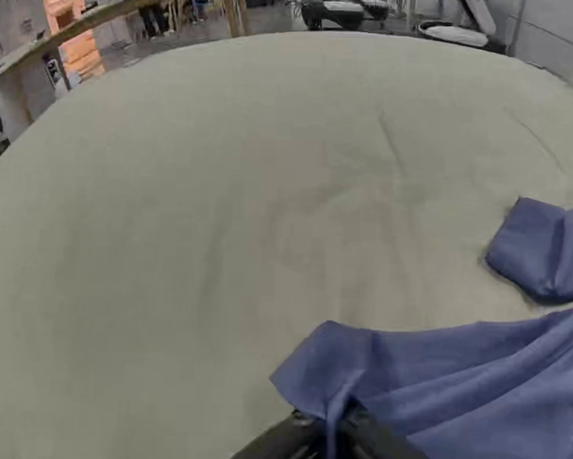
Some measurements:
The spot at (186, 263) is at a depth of 17.0 cm.
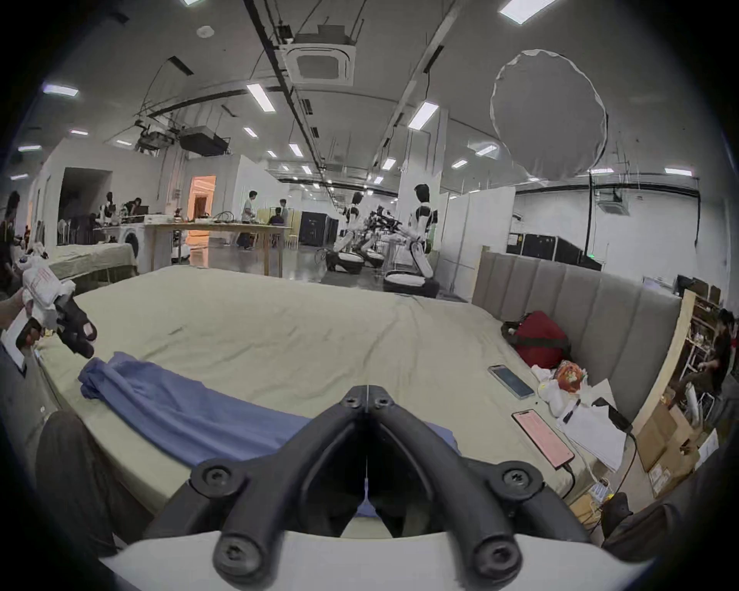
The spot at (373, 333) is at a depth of 67.3 cm.
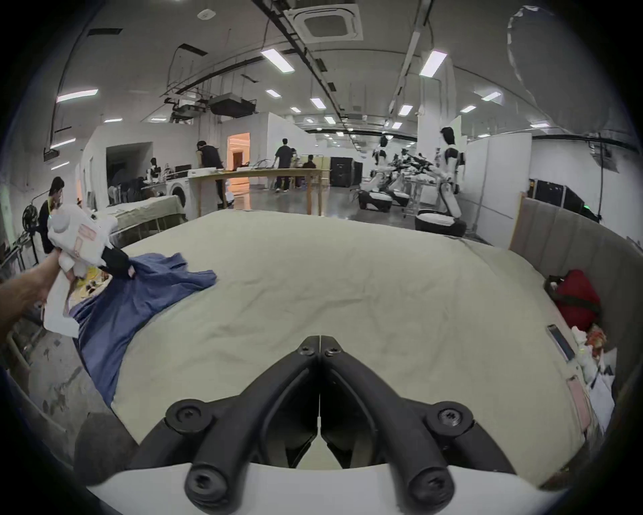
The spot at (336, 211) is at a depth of 361.0 cm.
